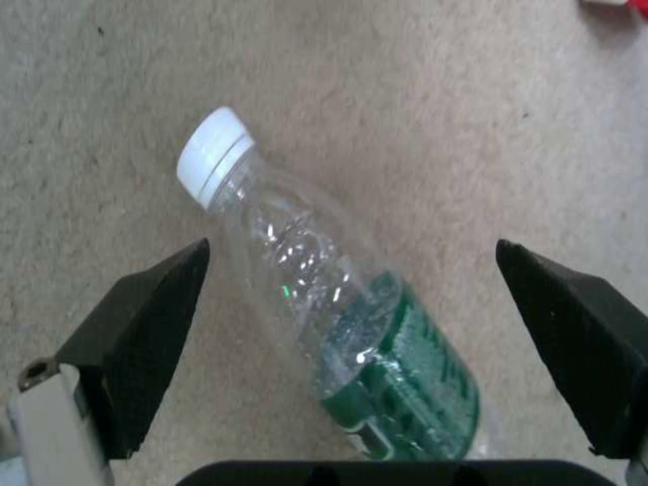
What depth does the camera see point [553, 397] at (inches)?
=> Roughly 9.0 inches from the viewpoint.
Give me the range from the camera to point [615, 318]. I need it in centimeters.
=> 7.9 centimeters.
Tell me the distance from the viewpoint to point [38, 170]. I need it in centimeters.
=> Depth: 14.0 centimeters.
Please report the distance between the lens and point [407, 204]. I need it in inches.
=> 7.8 inches.
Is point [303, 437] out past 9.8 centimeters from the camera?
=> yes
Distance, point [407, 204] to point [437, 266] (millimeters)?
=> Estimated: 35 millimeters.
